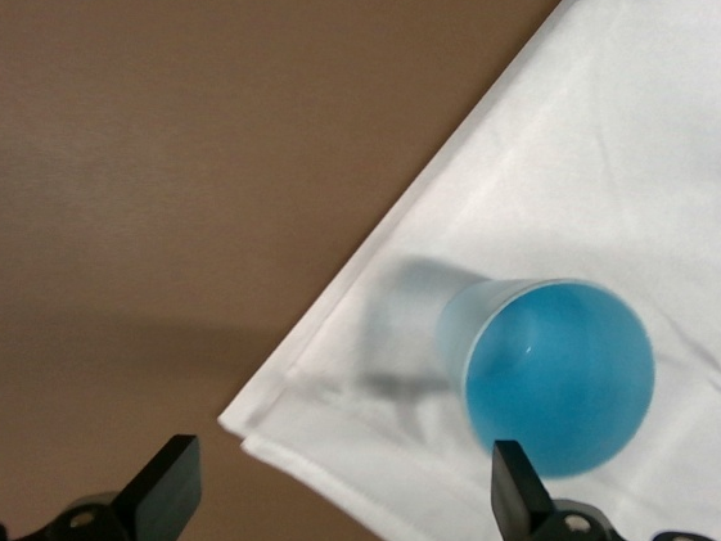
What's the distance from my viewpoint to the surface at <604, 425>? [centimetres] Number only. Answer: 19.8
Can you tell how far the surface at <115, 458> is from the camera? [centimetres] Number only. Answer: 25.8
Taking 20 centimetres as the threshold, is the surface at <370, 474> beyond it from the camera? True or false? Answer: true
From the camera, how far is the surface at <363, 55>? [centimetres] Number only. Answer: 24.9
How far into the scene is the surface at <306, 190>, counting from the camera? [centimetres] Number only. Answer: 25.3
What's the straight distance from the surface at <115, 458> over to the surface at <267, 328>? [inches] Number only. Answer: 4.1
